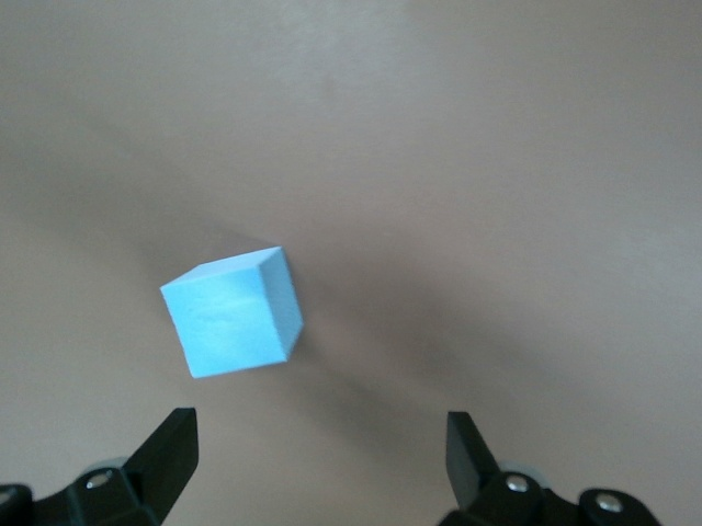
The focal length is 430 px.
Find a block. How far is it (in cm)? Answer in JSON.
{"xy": [234, 312], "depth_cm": 24.4}
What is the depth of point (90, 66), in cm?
27.0
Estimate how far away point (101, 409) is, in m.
0.33
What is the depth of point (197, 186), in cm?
28.6
